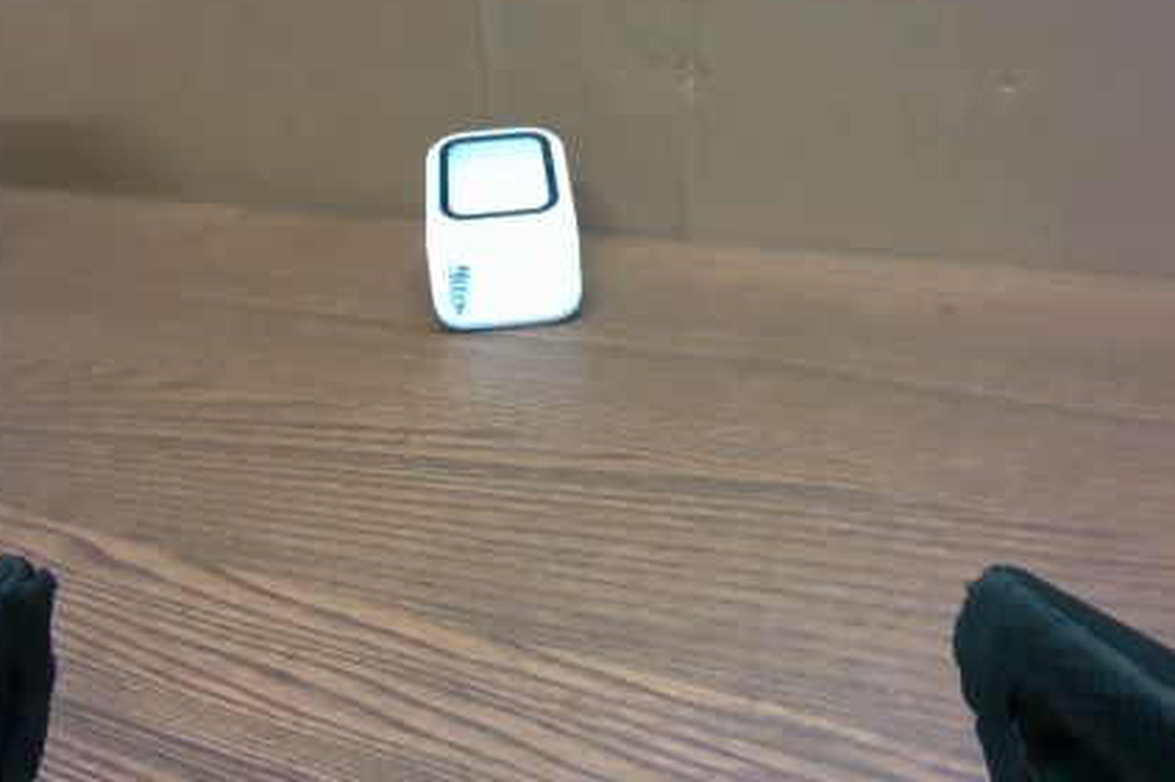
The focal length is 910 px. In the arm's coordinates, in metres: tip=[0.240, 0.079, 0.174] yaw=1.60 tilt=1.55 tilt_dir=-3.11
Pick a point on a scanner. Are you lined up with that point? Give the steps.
Scanner: pixel (502, 229)
Going straight down, the gripper lands: below the image
Gap right in the image: about -0.026 m
Gap up in the image: about 0.418 m
Image right, in the arm's axes = (cos(yaw), sin(yaw)) = (cos(1.60), sin(1.60)) = (-0.029, 1.000)
Image up, in the arm's axes = (-sin(yaw), cos(yaw)) = (-1.000, -0.029)
Move = gap right * image right + gap up * image up = -0.026 * (-0.029, 1.000) + 0.418 * (-1.000, -0.029) = (-0.417, -0.038) m
New position = tip + move = (0.240, 0.079) + (-0.417, -0.038) = (-0.177, 0.041) m
Distance to move = sqrt((-0.417)^2 + (-0.038)^2) = 0.419 m
Lined up (within 0.02 m)? 0.419 >= 0.02, so no
